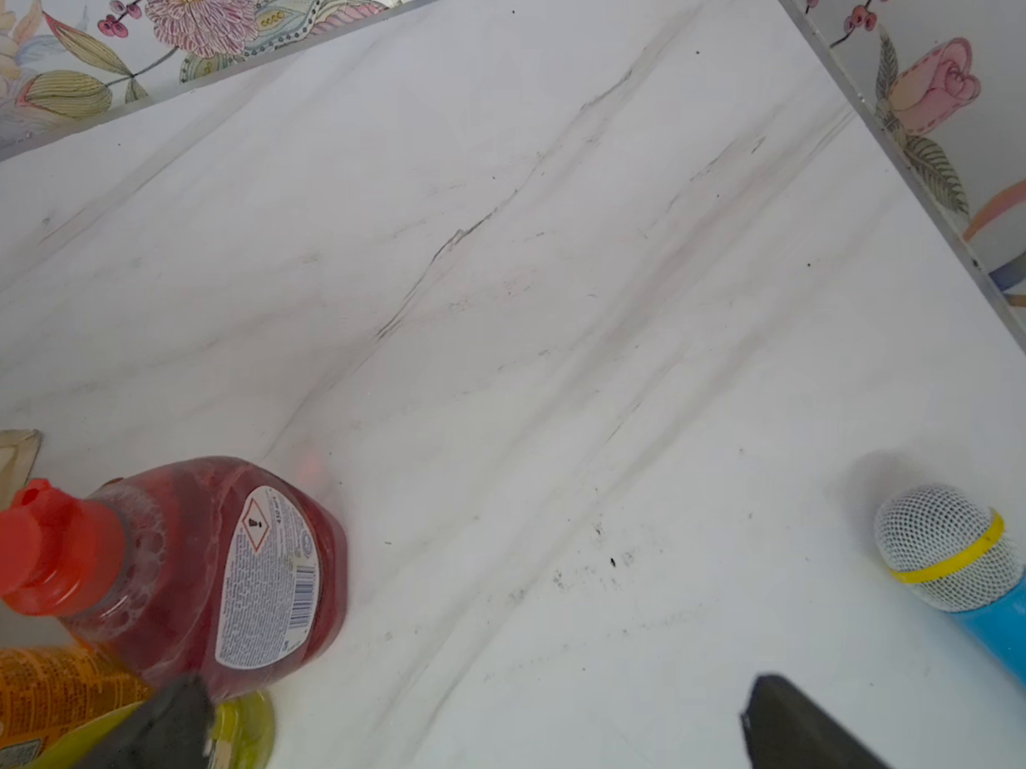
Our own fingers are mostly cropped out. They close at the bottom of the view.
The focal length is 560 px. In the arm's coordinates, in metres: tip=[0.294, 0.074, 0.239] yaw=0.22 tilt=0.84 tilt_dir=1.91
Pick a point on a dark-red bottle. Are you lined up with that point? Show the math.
Dark-red bottle: pixel (190, 569)
Going straight down, the gripper lands at: (531, 655)
Gap right in the image: about -0.105 m
Gap up in the image: about 0.029 m
Image right, in the arm's axes = (cos(yaw), sin(yaw)) = (cos(0.22), sin(0.22)) = (0.976, 0.218)
Image up, in the arm's axes = (-sin(yaw), cos(yaw)) = (-0.218, 0.976)
Move = gap right * image right + gap up * image up = -0.105 * (0.976, 0.218) + 0.029 * (-0.218, 0.976) = (-0.109, 0.005) m
Target = tip + move = (0.294, 0.074) + (-0.109, 0.005) = (0.185, 0.079) m
Distance to move = sqrt((-0.109)^2 + 0.005^2) = 0.109 m
Lined up (within 0.02 m)? 0.109 >= 0.02, so no
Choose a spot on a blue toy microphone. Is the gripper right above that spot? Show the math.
Blue toy microphone: pixel (944, 544)
Going straight down, the gripper lands at: (531, 655)
Gap right in the image: about 0.193 m
Gap up in the image: about 0.049 m
Image right, in the arm's axes = (cos(yaw), sin(yaw)) = (cos(0.22), sin(0.22)) = (0.976, 0.218)
Image up, in the arm's axes = (-sin(yaw), cos(yaw)) = (-0.218, 0.976)
Move = gap right * image right + gap up * image up = 0.193 * (0.976, 0.218) + 0.049 * (-0.218, 0.976) = (0.178, 0.090) m
Target = tip + move = (0.294, 0.074) + (0.178, 0.090) = (0.472, 0.164) m
Distance to move = sqrt(0.178^2 + 0.090^2) = 0.199 m
Lined up (within 0.02 m)? 0.199 >= 0.02, so no
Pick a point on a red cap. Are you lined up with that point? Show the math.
Red cap: pixel (46, 551)
Going straight down, the gripper lands at: (531, 655)
Gap right in the image: about -0.113 m
Gap up in the image: about 0.028 m
Image right, in the arm's axes = (cos(yaw), sin(yaw)) = (cos(0.22), sin(0.22)) = (0.976, 0.218)
Image up, in the arm's axes = (-sin(yaw), cos(yaw)) = (-0.218, 0.976)
Move = gap right * image right + gap up * image up = -0.113 * (0.976, 0.218) + 0.028 * (-0.218, 0.976) = (-0.116, 0.003) m
Target = tip + move = (0.294, 0.074) + (-0.116, 0.003) = (0.178, 0.077) m
Distance to move = sqrt((-0.116)^2 + 0.003^2) = 0.116 m
Lined up (within 0.02 m)? 0.116 >= 0.02, so no
